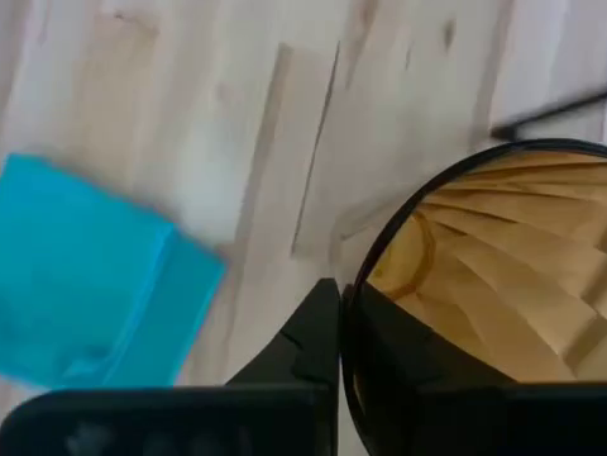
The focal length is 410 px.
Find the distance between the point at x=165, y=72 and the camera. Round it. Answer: 0.31 metres from the camera.
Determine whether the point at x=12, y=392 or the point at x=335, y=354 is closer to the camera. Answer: Should be the point at x=335, y=354.
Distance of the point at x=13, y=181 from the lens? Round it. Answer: Around 0.28 metres.
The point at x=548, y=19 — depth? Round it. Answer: Maybe 0.33 metres.
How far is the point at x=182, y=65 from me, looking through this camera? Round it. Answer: Roughly 0.31 metres from the viewpoint.
